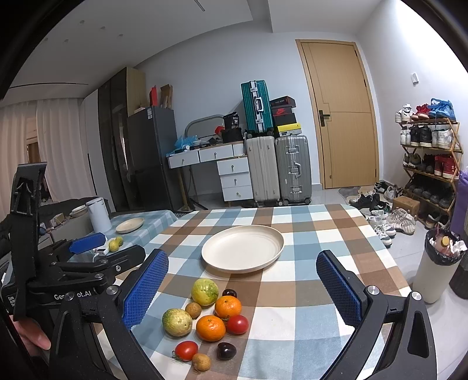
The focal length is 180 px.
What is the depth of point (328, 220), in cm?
50.7
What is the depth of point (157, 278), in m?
0.092
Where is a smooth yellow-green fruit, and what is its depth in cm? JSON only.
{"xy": [205, 292], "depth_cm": 26.2}
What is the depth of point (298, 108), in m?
2.006
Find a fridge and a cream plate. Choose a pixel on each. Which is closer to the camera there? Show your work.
Fridge: at (151, 127), depth ≈ 189.6 cm
Cream plate: at (241, 248), depth ≈ 43.9 cm
Depths: 43.9 < 189.6
Answer: cream plate
